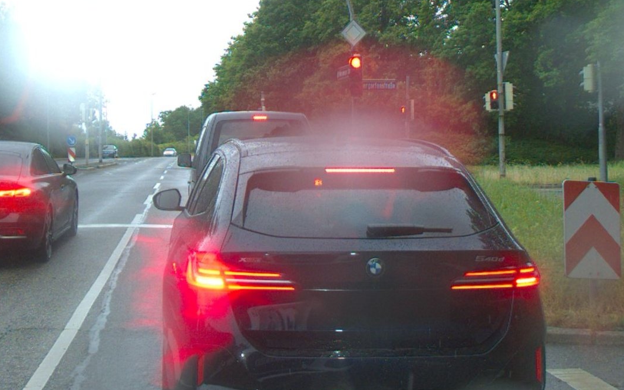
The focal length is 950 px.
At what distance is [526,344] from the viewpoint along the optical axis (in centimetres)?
428

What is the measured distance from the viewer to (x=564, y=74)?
4918cm

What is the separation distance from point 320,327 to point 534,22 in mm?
46246

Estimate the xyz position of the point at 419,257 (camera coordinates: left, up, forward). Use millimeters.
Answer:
(-467, -260, 4257)

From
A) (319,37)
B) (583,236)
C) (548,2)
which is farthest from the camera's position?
(319,37)

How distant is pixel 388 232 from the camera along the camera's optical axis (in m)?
4.24

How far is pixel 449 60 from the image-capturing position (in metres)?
49.9

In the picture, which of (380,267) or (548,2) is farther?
(548,2)

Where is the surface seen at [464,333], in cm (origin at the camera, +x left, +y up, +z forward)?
(-67, -58, 431)

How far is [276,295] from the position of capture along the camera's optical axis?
4.18m

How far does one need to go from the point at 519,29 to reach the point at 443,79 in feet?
30.5

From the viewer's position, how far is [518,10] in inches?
1877

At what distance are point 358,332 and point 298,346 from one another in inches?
10.5

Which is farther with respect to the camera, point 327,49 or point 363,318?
point 327,49

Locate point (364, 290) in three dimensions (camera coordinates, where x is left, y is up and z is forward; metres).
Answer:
(-0.23, -0.40, 4.22)

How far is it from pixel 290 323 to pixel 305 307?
3.6 inches

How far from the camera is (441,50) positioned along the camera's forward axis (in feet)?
166

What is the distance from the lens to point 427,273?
4.22 metres

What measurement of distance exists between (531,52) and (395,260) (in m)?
47.7

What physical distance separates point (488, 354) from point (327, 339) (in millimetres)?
730

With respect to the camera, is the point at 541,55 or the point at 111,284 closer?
the point at 111,284

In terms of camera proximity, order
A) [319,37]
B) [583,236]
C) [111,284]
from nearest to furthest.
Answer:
1. [583,236]
2. [111,284]
3. [319,37]

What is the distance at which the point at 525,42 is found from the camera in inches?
1924
